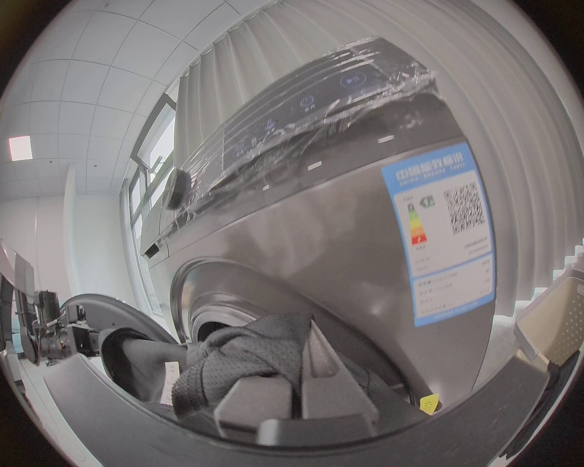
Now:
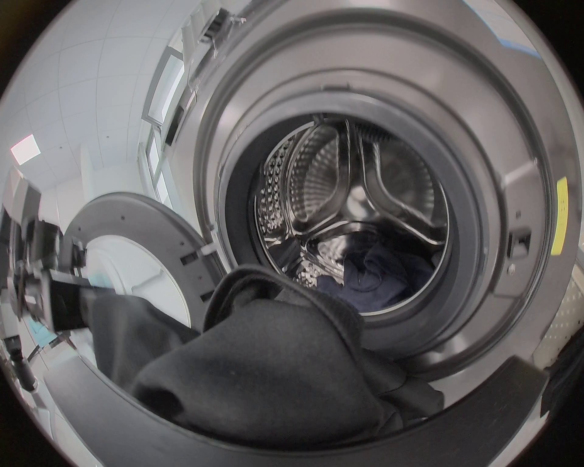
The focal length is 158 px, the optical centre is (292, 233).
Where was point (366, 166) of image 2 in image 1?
hidden
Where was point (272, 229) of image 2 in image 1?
hidden
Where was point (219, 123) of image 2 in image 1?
[188, 282]
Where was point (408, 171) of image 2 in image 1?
hidden
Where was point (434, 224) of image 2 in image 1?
hidden
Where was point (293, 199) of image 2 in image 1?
hidden
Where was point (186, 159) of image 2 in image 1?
[164, 284]
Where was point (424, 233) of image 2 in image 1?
hidden
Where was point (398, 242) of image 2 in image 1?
hidden
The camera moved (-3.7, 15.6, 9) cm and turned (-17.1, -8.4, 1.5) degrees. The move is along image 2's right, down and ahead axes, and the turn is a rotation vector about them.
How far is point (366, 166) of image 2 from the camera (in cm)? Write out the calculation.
In image 1: hidden, so can't triangulate
Depth by eye: about 33.5 cm
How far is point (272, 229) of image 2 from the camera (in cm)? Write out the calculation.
In image 1: hidden, so can't triangulate
Depth by eye: about 51.1 cm
